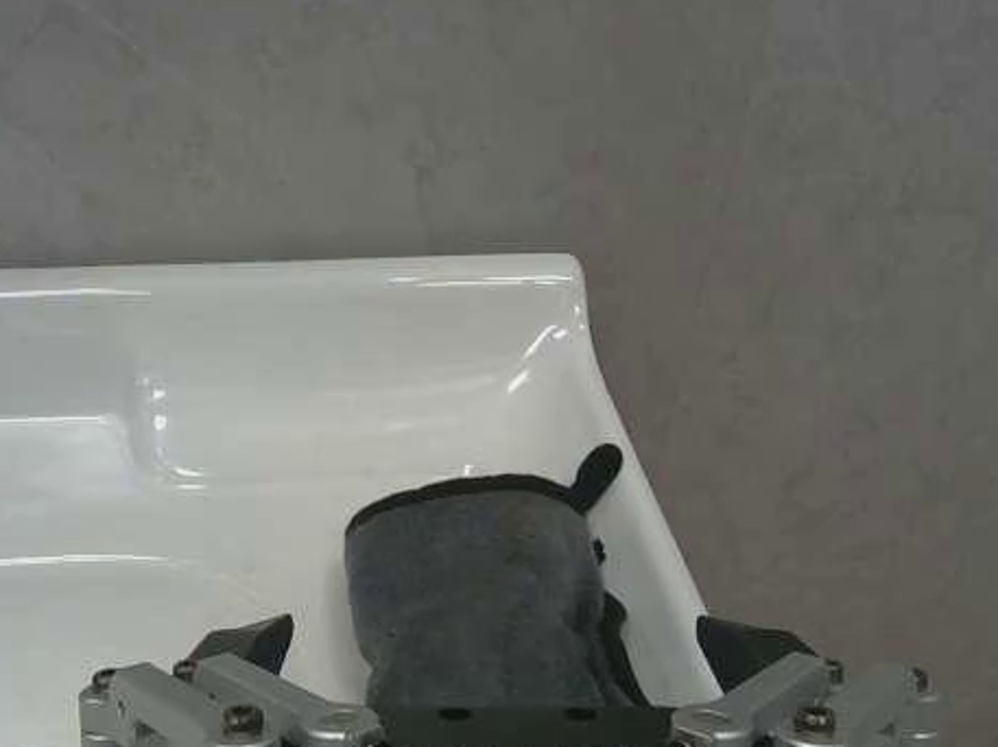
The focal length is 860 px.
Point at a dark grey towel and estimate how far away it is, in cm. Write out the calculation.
Pixel: (477, 608)
Edge pixels: (350, 602), (604, 577)
Span in pixels = √((604 − 350)² + (602 − 577)²) = 255 px
Actual span ≈ 8.9 cm
Distance from the camera = focal length × actual span / span in pixels = 860 × 8.9 / 255 = 30.0 cm
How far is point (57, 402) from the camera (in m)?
0.413
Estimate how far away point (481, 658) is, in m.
0.263
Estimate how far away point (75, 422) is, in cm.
41.6
